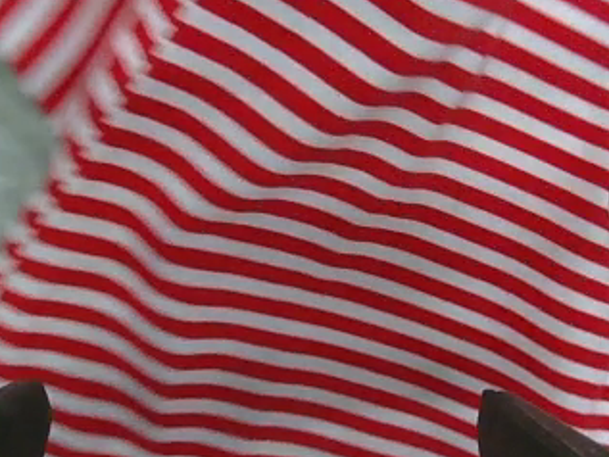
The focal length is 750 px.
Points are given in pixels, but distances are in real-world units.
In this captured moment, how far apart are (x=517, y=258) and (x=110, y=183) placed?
4.38 inches

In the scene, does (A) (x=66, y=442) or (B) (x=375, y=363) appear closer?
(A) (x=66, y=442)

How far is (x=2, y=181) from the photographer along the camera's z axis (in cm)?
20.7

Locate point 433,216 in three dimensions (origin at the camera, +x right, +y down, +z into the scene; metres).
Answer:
(0.034, -0.003, 0.202)

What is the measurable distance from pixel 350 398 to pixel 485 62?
0.096 meters

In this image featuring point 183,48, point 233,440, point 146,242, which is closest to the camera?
point 183,48

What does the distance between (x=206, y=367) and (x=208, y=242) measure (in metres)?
0.036

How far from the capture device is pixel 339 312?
202 millimetres

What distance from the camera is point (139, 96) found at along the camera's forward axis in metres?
0.162

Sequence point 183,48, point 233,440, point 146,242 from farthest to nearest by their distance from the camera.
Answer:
point 233,440 → point 146,242 → point 183,48

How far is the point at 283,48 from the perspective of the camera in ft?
0.514

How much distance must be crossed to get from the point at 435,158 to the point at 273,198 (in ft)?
0.145

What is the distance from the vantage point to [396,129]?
182 mm

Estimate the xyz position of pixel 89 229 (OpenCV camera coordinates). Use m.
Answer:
(-0.050, 0.000, 0.174)

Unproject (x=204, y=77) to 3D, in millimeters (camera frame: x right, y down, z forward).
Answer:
(-21, -31, 159)

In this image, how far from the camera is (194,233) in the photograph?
17.8 centimetres

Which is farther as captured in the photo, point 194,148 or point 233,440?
point 233,440

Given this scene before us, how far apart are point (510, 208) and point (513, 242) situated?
1.0 centimetres

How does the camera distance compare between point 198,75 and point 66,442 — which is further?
point 66,442

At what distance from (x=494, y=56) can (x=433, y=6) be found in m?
0.036

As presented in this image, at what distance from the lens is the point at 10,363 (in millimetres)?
181

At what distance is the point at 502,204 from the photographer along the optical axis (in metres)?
0.204

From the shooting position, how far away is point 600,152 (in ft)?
0.672
